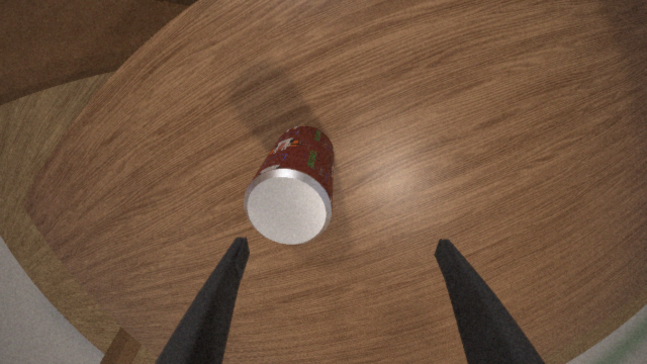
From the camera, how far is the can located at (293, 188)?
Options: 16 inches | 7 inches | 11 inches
7 inches
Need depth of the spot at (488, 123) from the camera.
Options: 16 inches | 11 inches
11 inches
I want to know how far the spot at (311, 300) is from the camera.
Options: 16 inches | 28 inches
16 inches
